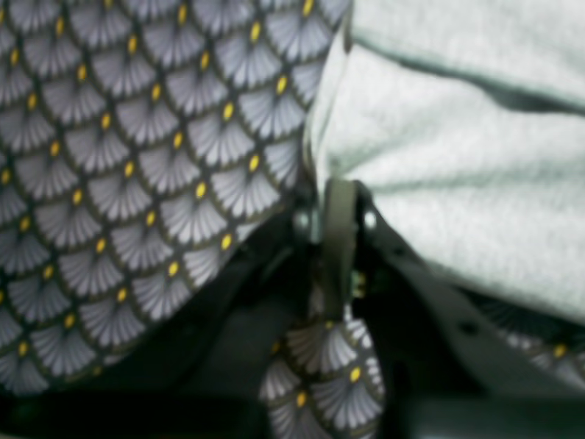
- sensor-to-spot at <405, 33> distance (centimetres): 13.7
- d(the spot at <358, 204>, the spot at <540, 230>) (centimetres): 8.4
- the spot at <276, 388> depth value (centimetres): 15.3
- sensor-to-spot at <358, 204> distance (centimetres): 10.2
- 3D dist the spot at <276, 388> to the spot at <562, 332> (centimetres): 12.9
